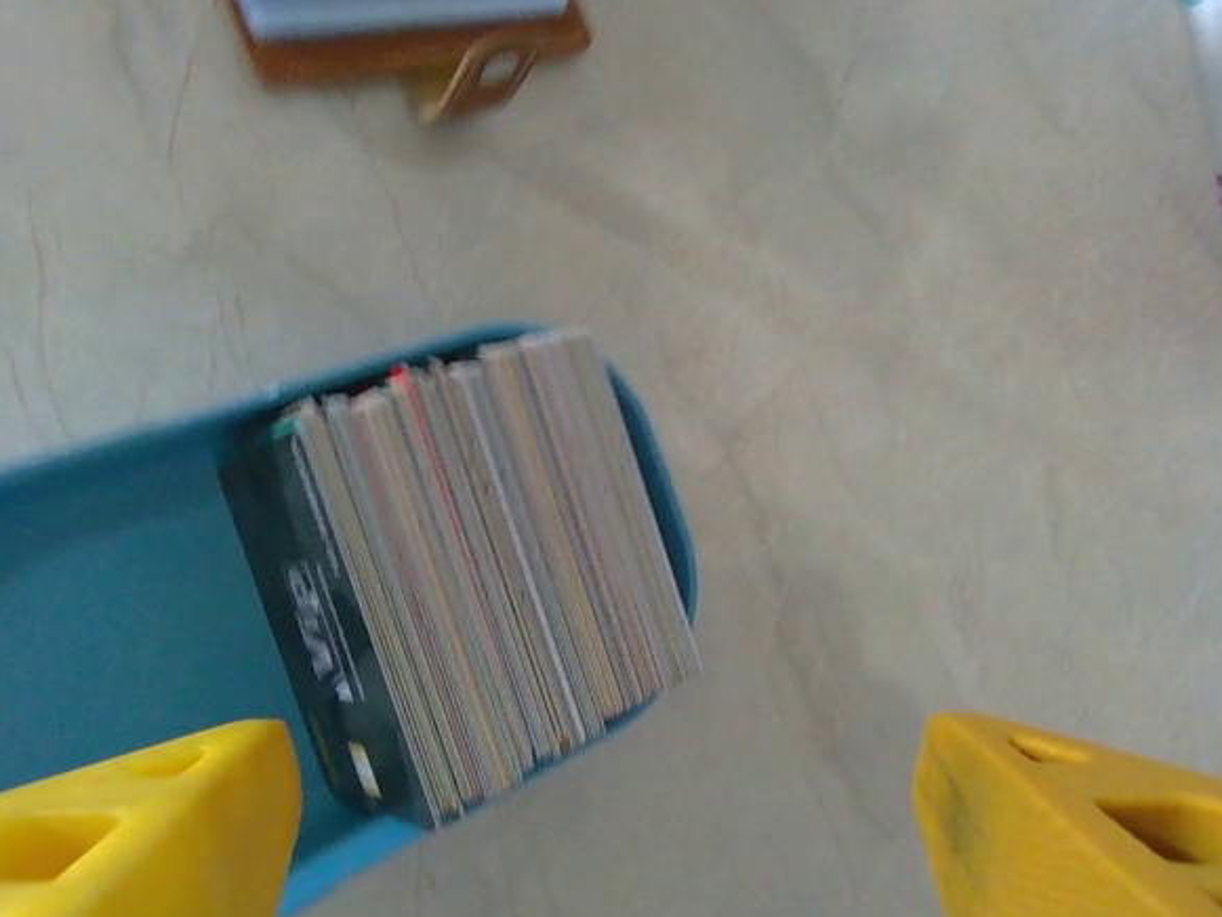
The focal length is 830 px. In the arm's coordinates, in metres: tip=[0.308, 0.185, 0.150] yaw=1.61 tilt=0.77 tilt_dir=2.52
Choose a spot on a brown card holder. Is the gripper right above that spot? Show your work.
Brown card holder: pixel (392, 28)
Where the gripper would land: (398, 678)
Error right in the image ≈ 0.010 m
Error up in the image ≈ 0.169 m
Image right, in the arm's axes = (cos(yaw), sin(yaw)) = (cos(1.61), sin(1.61)) = (-0.039, 0.999)
Image up, in the arm's axes = (-sin(yaw), cos(yaw)) = (-0.999, -0.039)
Move = error right * image right + error up * image up = 0.010 * (-0.039, 0.999) + 0.169 * (-0.999, -0.039) = (-0.169, 0.003) m
Goal = tip + move = (0.308, 0.185) + (-0.169, 0.003) = (0.139, 0.188) m
Distance to move = sqrt((-0.169)^2 + 0.003^2) = 0.169 m
Lined up (within 0.02 m)? 0.169 >= 0.02, so no
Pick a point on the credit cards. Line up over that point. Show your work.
Credit cards: pixel (489, 579)
Where the gripper would land: (398, 678)
Error right in the image ≈ 0.019 m
Error up in the image ≈ 0.019 m
Image right, in the arm's axes = (cos(yaw), sin(yaw)) = (cos(1.61), sin(1.61)) = (-0.039, 0.999)
Image up, in the arm's axes = (-sin(yaw), cos(yaw)) = (-0.999, -0.039)
Move = error right * image right + error up * image up = 0.019 * (-0.039, 0.999) + 0.019 * (-0.999, -0.039) = (-0.020, 0.018) m
Goal = tip + move = (0.308, 0.185) + (-0.020, 0.018) = (0.288, 0.203) m
Distance to move = sqrt((-0.020)^2 + 0.018^2) = 0.027 m
Lined up before moving (within 0.02 m)? 0.027 >= 0.02, so no
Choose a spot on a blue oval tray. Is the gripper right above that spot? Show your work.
Blue oval tray: pixel (57, 600)
Where the gripper would land: (398, 678)
Error right in the image ≈ -0.060 m
Error up in the image ≈ 0.014 m
Image right, in the arm's axes = (cos(yaw), sin(yaw)) = (cos(1.61), sin(1.61)) = (-0.039, 0.999)
Image up, in the arm's axes = (-sin(yaw), cos(yaw)) = (-0.999, -0.039)
Move = error right * image right + error up * image up = -0.060 * (-0.039, 0.999) + 0.014 * (-0.999, -0.039) = (-0.012, -0.060) m
Goal = tip + move = (0.308, 0.185) + (-0.012, -0.060) = (0.296, 0.125) m
Distance to move = sqrt((-0.012)^2 + (-0.060)^2) = 0.061 m
Lined up (within 0.02 m)? 0.061 >= 0.02, so no
